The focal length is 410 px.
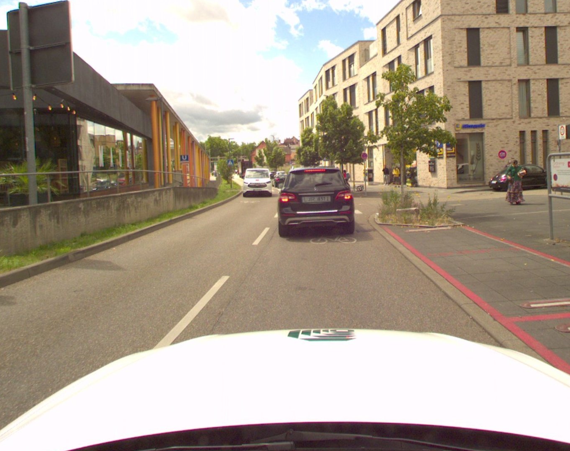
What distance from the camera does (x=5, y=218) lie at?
8098mm

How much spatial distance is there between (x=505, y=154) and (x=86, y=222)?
2475cm

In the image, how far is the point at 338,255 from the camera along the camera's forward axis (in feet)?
24.9

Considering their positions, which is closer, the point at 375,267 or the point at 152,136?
the point at 375,267

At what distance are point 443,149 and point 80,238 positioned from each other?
73.3 feet

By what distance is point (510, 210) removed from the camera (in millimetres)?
11836

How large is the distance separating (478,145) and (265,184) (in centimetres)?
1437

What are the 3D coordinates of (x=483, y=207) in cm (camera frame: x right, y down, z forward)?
(676, -60, 1334)

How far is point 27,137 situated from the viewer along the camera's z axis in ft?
30.8

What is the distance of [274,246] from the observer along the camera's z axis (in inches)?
350

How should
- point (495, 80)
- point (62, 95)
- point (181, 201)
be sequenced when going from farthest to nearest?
1. point (495, 80)
2. point (181, 201)
3. point (62, 95)

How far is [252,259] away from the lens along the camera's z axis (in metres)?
7.55

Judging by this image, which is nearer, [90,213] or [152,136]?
[90,213]

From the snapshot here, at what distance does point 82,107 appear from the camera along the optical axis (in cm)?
1375

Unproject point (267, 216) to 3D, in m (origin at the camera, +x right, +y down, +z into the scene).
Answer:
(-0.60, -0.39, 15.36)

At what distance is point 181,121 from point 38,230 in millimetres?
30352

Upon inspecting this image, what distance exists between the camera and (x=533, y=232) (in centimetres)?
823

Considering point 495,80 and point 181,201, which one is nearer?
point 181,201

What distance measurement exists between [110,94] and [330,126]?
13.8 meters

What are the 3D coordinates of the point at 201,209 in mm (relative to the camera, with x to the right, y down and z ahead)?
(-3292, -715, 16699)

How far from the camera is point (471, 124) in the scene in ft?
82.1

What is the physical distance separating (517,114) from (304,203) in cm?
2235

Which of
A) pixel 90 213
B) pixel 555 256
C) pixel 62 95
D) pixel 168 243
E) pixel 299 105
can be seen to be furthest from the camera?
pixel 299 105
